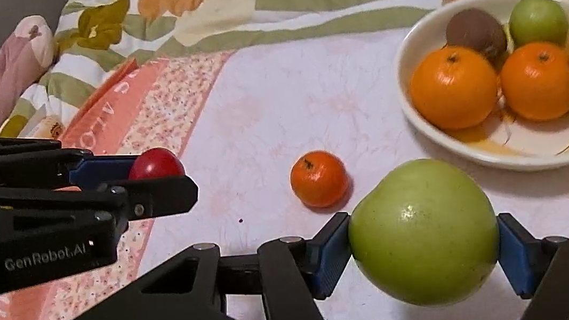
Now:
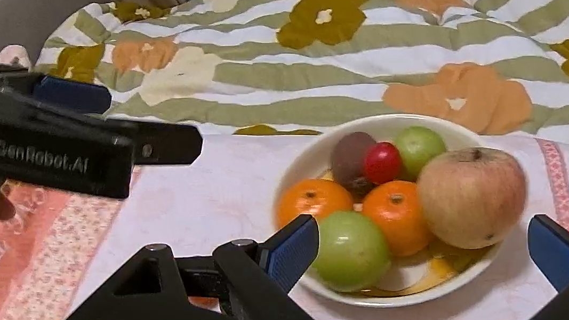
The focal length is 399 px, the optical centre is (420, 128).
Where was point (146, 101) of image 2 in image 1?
[183, 42]
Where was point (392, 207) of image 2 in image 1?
[540, 65]
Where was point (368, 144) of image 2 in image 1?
[485, 17]
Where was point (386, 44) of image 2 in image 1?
out of view
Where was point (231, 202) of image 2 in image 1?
[335, 96]
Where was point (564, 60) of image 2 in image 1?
out of view
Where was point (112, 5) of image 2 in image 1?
out of view
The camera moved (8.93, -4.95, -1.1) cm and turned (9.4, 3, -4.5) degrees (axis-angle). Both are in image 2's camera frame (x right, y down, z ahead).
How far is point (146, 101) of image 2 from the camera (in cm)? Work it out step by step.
Match in image 1: (183, 42)
Lens distortion: too large to triangulate
Depth ≈ 82.0 cm
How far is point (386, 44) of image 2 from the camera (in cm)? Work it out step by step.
Match in image 1: out of view, so can't triangulate
Depth ≈ 86.4 cm
